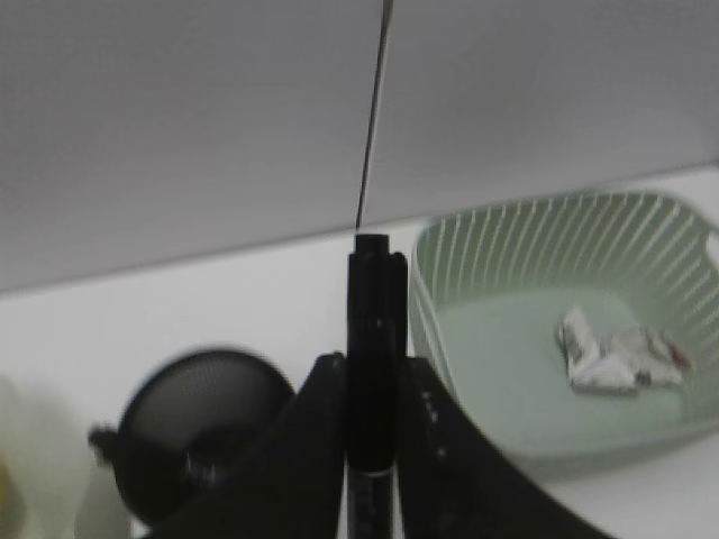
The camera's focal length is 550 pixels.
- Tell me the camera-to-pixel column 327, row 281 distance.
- 426 millimeters.
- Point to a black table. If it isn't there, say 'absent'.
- absent
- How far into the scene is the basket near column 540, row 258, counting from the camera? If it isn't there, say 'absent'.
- 417 millimeters.
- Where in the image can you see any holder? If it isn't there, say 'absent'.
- column 202, row 421
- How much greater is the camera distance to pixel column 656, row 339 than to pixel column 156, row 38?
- 91 millimeters.
